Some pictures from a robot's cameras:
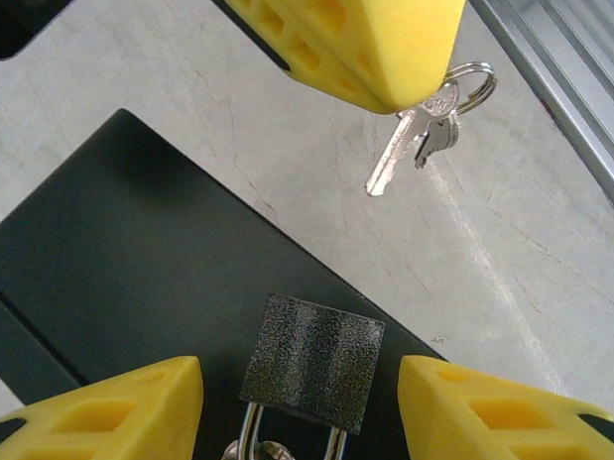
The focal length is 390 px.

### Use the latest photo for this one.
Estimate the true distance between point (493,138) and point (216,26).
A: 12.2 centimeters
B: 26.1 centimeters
B

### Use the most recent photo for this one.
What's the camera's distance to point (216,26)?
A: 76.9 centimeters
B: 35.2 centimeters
B

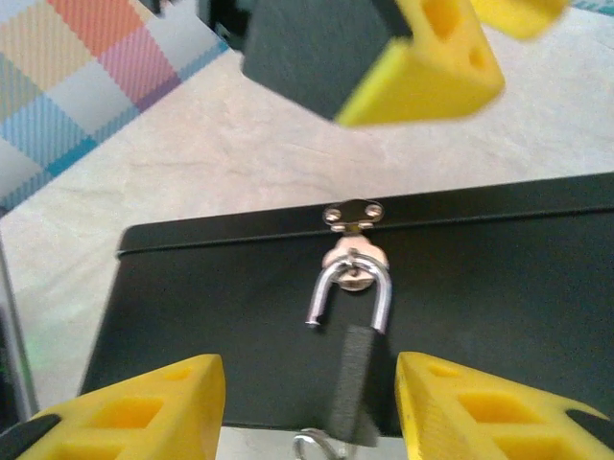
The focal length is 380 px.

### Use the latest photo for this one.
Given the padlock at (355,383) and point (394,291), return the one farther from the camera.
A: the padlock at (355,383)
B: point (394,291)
B

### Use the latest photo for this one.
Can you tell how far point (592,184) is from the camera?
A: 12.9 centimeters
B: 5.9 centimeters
A

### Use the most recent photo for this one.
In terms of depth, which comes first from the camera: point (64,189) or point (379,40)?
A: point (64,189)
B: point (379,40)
B

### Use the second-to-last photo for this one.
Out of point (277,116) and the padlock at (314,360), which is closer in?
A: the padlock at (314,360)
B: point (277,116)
A

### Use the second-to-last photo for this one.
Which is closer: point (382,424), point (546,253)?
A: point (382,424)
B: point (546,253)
A

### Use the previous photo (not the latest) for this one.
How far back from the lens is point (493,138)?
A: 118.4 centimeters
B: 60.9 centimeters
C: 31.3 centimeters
C

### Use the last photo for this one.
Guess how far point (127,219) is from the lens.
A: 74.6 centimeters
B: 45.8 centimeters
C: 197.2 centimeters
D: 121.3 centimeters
B

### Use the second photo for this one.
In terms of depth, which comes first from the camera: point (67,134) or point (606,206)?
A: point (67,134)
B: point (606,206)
B

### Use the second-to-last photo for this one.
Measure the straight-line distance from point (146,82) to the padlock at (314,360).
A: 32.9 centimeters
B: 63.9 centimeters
A

